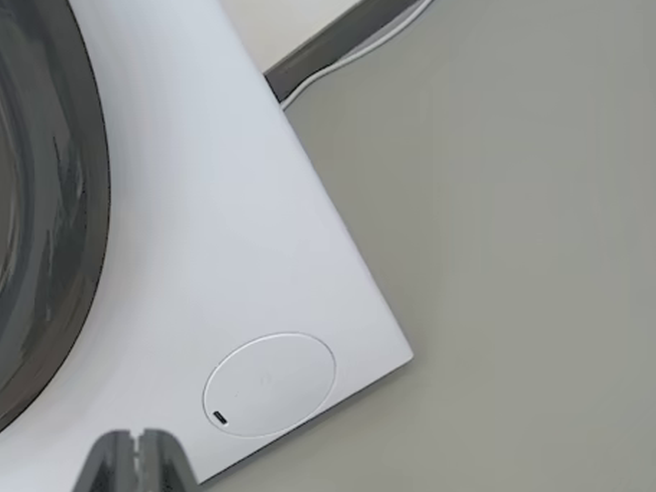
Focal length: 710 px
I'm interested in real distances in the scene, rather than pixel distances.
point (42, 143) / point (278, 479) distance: 12.8 inches.
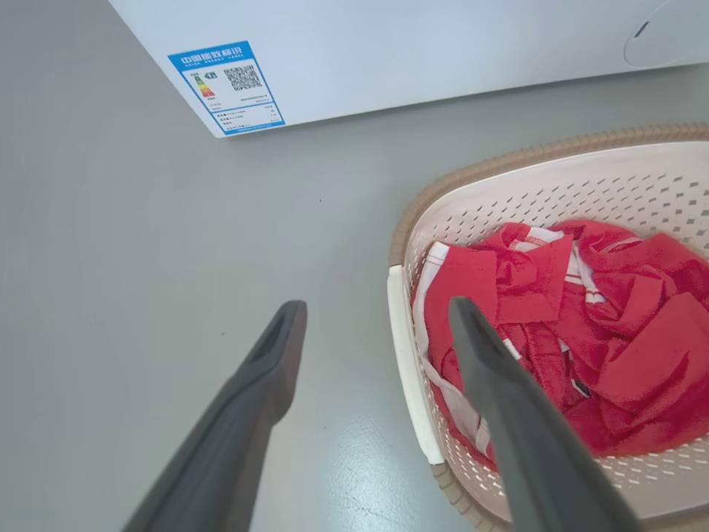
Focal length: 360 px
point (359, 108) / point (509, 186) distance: 7.5 inches.
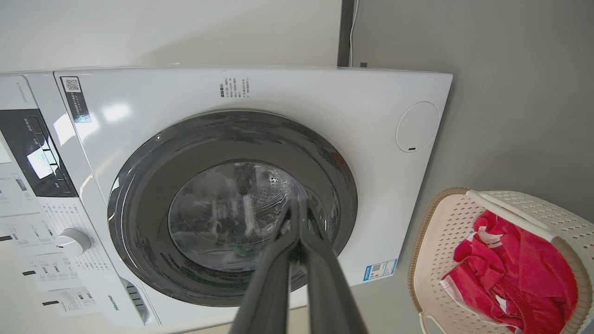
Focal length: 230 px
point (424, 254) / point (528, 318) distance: 6.5 inches.
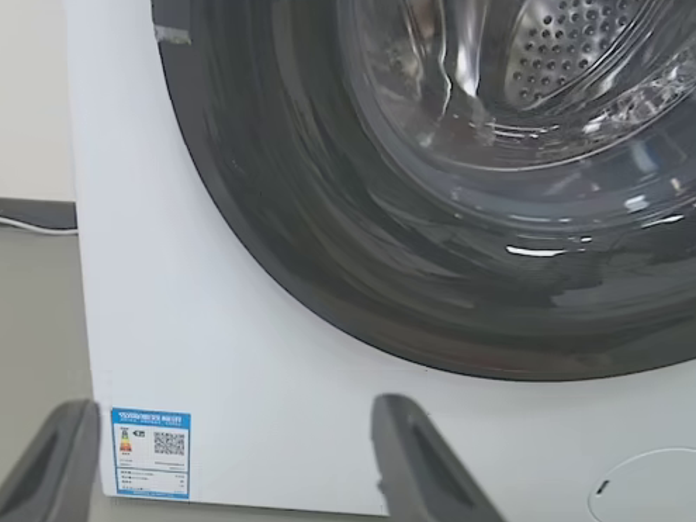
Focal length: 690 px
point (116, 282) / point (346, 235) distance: 6.4 inches.
